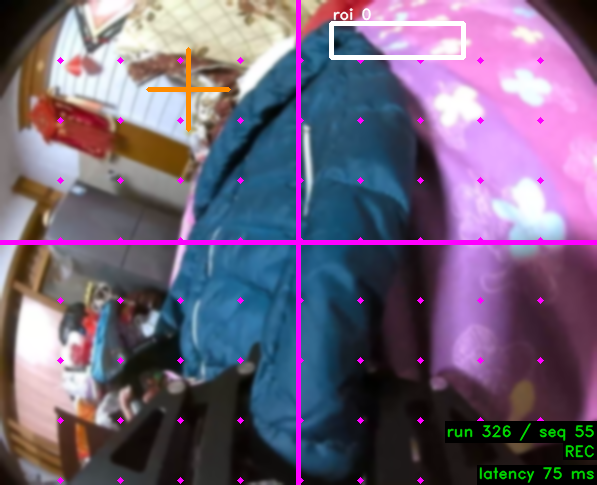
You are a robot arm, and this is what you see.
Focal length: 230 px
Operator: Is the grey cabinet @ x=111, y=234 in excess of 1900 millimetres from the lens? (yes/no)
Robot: No
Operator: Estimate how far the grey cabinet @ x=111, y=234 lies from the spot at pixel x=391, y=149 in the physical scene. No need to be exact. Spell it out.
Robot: One thousand seven hundred forty-one millimetres
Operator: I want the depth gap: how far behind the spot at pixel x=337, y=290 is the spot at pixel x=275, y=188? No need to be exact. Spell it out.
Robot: One hundred thirty-two millimetres
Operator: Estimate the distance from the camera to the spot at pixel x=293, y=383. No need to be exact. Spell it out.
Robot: Sixty-four millimetres
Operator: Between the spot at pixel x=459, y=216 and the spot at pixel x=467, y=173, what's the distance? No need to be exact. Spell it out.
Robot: Twenty-five millimetres
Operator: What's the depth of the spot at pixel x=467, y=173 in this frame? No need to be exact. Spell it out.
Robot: Eighty-nine millimetres
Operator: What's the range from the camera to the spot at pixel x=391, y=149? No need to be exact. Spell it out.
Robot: Eighty-nine millimetres
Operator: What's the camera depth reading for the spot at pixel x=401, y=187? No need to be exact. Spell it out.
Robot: Eighty-four millimetres
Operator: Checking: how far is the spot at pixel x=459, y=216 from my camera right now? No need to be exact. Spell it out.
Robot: Ninety-two millimetres
